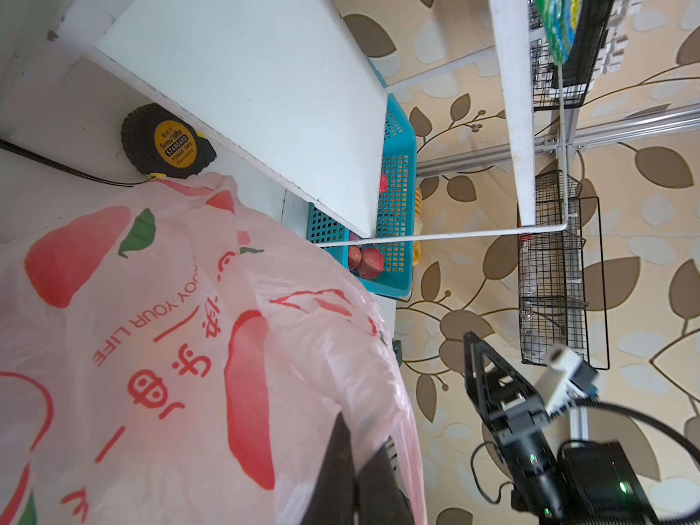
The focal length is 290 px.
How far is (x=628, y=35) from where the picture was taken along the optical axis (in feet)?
1.54

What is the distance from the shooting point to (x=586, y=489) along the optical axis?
31.5 centimetres

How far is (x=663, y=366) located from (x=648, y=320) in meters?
0.09

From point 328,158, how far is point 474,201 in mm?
665

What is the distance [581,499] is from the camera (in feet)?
1.05

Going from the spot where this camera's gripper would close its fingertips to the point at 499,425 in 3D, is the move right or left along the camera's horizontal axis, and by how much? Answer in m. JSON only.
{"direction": "right", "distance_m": 0.170}

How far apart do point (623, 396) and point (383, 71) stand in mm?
785

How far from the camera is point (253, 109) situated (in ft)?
0.69

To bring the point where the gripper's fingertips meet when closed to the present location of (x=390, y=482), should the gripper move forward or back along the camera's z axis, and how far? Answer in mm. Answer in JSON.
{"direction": "back", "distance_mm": 29}

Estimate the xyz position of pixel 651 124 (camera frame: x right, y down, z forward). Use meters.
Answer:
(0.663, -0.285, 0.625)

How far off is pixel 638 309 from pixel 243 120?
799 mm

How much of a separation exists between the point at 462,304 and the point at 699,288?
44.7cm

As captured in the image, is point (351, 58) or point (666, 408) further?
point (666, 408)

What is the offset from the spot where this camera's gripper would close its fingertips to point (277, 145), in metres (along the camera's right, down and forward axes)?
(-0.058, -0.136, 0.137)

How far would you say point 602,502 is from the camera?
0.31 meters

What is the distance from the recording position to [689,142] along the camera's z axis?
1.976 feet

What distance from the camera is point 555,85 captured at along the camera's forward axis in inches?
14.85

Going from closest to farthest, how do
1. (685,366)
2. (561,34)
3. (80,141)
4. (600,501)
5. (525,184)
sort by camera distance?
(561,34) < (525,184) < (80,141) < (600,501) < (685,366)

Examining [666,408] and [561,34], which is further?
[666,408]

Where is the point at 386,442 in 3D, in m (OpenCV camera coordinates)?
(0.010, 0.047, 0.081)

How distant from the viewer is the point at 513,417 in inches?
12.87

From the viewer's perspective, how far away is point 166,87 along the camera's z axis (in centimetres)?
16.3

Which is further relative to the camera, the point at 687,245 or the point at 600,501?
the point at 687,245

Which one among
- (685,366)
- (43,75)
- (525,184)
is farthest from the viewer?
(685,366)

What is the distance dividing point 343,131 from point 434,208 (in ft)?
2.10

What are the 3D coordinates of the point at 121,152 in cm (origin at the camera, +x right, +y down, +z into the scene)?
(-21.6, -9.8, 28.2)

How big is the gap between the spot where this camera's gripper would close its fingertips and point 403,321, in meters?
0.80
